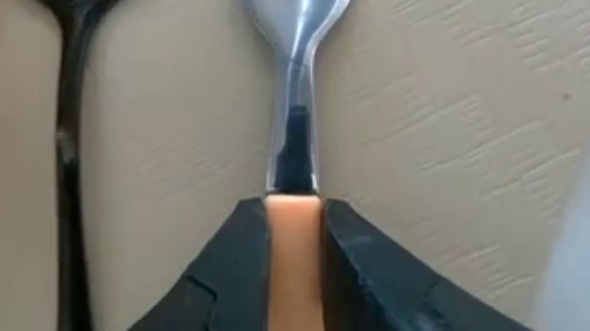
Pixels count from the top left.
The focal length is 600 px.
Can you tell how far the point at x=81, y=17 is from the camera? Answer in cm. Return JSON. Answer: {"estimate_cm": 10.0}
Is the point at x=158, y=234 further away from the camera than the point at x=353, y=319? Return JSON. Answer: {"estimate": true}
What is the true 3D distance from the point at x=188, y=168 to the point at x=429, y=22? Answer in cm. Return JSON. Answer: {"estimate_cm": 4.8}
How far from the camera would you say the point at x=429, y=22 is? Answer in cm. Return JSON. Answer: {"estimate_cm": 10.1}
How far away from the viewer does the point at x=188, y=168 sit? Answer in cm. Return JSON. Answer: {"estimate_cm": 10.2}
Is the point at x=177, y=39 nearer than 22 centimeters to the camera or not? Return JSON. Answer: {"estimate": true}
Give the depth of the point at x=83, y=140 relative to the camera. Answer in cm. Return JSON. Answer: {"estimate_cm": 10.4}
